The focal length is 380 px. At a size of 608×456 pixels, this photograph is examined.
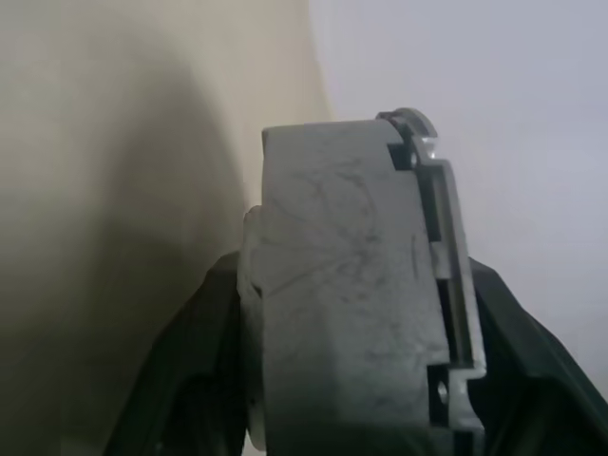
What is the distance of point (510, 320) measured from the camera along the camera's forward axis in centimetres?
6.3

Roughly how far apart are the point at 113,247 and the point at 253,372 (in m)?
0.037

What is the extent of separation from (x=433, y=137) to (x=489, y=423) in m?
0.053

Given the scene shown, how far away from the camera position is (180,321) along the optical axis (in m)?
0.065

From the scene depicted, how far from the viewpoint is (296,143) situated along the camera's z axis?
0.077 meters

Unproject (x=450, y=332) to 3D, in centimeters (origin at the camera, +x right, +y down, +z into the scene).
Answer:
(2.4, 1.7, 6.1)

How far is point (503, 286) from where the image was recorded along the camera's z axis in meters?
0.070

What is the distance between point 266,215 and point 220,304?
0.71 inches

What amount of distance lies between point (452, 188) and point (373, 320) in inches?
1.10

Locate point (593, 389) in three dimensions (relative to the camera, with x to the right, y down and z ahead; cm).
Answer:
(4.5, 2.5, 5.7)

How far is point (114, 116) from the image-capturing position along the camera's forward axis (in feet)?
0.258

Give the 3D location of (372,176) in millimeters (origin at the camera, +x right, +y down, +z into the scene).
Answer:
(13, -10, 70)

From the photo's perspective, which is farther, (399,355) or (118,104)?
(118,104)

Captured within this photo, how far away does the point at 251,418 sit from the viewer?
6.8 centimetres

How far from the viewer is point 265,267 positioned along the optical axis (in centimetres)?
6.2

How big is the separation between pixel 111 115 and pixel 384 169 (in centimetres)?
5.8

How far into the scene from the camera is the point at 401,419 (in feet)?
0.182

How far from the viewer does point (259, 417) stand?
0.219 feet

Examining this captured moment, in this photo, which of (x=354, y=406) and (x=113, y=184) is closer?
(x=354, y=406)

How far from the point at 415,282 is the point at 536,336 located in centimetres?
2.3
